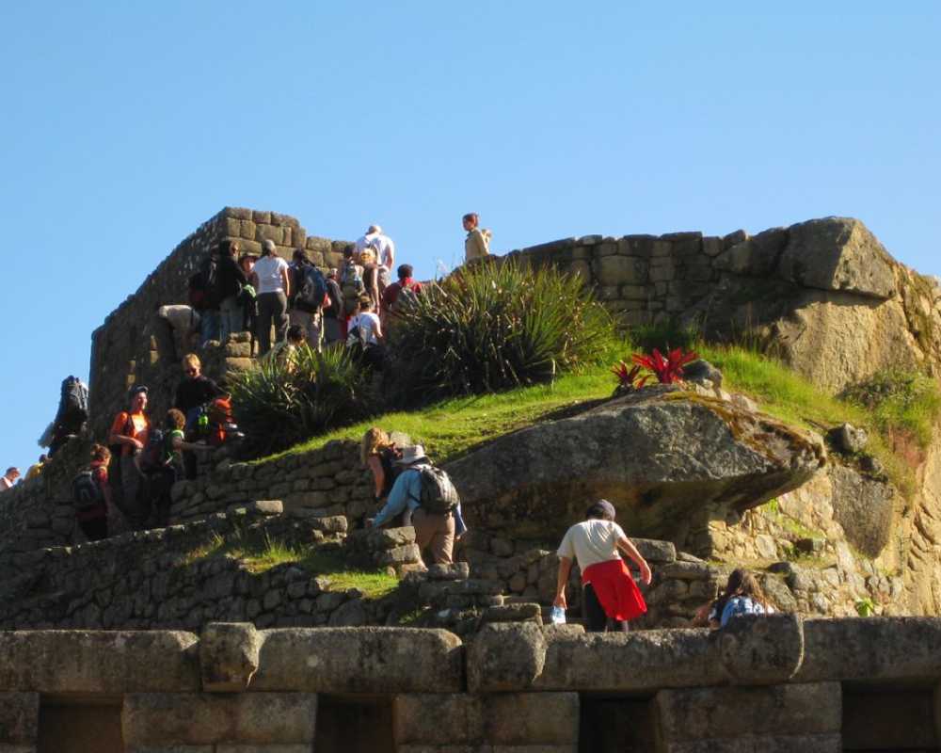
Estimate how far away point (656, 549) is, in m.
18.750
